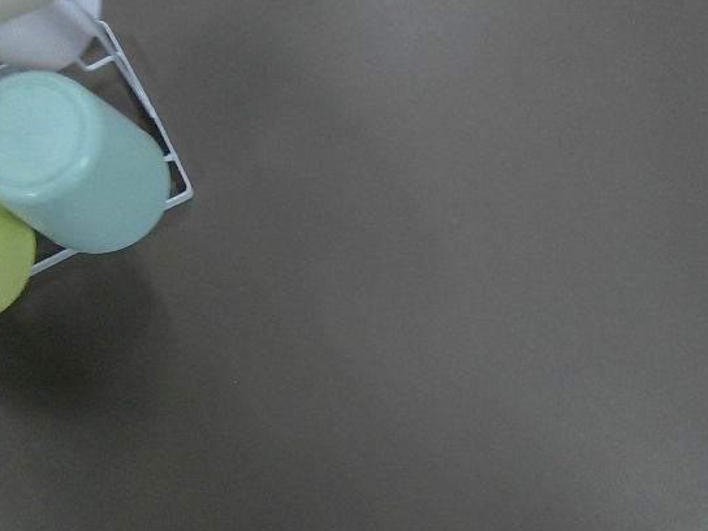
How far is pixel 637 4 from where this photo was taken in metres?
0.402

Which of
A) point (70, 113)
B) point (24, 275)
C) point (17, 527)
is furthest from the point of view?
point (17, 527)

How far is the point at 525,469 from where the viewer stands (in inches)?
14.71

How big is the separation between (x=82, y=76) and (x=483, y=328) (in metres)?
0.297

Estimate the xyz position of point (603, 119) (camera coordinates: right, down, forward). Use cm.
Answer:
(16.1, -9.5, 39.4)

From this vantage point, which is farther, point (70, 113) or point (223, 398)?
point (223, 398)

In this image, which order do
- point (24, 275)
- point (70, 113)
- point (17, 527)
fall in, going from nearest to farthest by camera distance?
point (70, 113) < point (24, 275) < point (17, 527)

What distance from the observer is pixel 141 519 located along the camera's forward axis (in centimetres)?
35.9

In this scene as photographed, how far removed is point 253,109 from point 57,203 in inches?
6.08

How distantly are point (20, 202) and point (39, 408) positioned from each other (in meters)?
0.161

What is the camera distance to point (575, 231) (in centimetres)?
38.7

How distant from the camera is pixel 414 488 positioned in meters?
0.369

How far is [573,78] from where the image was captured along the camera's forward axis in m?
0.395

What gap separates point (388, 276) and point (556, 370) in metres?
0.120

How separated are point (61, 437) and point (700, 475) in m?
0.393

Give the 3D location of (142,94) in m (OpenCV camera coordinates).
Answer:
(-0.132, -0.107, 0.375)

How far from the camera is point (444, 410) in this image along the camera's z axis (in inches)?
14.71

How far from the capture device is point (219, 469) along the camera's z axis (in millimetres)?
364

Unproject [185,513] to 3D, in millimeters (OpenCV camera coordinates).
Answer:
(-101, 149, 361)

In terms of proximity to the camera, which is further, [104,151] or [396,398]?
[396,398]

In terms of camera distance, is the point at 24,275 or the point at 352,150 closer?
the point at 24,275

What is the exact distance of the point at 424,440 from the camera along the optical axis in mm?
371

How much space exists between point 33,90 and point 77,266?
0.141m
